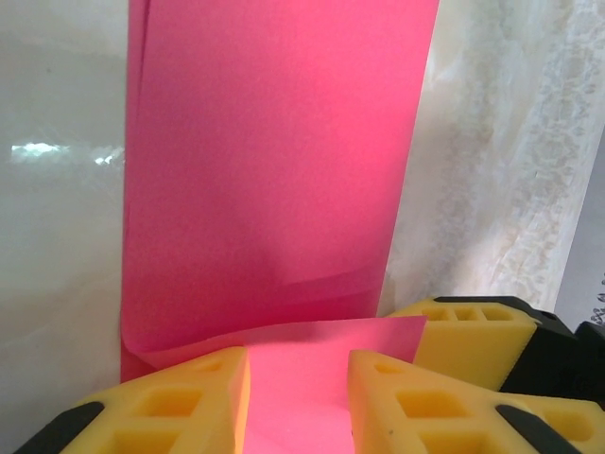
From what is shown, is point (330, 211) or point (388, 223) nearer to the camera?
point (330, 211)

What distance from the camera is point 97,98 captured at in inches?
2.50

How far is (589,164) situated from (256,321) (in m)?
0.508

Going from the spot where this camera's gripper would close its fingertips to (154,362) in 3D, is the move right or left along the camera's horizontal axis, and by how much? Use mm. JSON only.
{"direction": "left", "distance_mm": 33}

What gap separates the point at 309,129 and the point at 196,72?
3.5 centimetres

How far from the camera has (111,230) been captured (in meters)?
0.070

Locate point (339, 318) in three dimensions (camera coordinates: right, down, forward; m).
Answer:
(0.015, 0.031, 0.130)

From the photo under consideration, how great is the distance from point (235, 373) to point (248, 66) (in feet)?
0.215

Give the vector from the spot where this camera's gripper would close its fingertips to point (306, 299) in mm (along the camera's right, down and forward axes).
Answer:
(2, -13, 21)

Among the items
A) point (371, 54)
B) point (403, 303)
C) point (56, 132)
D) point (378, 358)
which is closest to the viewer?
point (56, 132)

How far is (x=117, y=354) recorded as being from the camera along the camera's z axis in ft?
0.253

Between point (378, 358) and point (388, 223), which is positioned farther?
point (388, 223)

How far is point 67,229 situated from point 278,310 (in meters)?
0.059

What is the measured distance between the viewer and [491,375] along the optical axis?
127 millimetres

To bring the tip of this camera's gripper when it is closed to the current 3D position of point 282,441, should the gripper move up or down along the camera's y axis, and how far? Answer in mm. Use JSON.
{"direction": "down", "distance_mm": 32}

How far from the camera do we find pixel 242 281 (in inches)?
3.72

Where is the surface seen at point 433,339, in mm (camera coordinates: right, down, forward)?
(47, 37, 126)

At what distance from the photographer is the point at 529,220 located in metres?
0.297

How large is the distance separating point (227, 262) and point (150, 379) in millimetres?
30

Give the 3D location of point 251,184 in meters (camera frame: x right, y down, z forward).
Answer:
(-0.011, -0.011, 0.090)

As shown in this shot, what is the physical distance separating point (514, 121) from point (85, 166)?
22.9cm

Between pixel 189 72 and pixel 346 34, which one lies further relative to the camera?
pixel 346 34

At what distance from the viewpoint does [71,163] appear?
0.207ft

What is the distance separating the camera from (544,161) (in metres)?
0.284

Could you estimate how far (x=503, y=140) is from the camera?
21.0 centimetres

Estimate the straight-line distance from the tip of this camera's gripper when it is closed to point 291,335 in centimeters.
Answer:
0.9

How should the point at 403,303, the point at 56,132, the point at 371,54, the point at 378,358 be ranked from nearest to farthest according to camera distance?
the point at 56,132 < the point at 378,358 < the point at 371,54 < the point at 403,303
